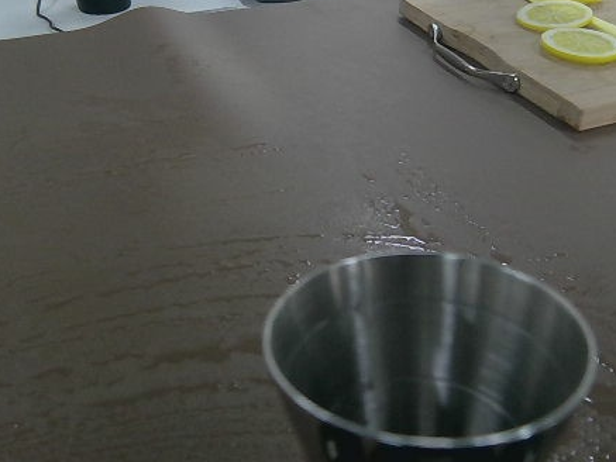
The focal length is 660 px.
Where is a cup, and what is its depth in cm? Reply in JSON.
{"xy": [432, 371], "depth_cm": 20.1}
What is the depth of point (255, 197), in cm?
35.1
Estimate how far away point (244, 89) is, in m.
0.460
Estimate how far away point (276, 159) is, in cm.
38.4
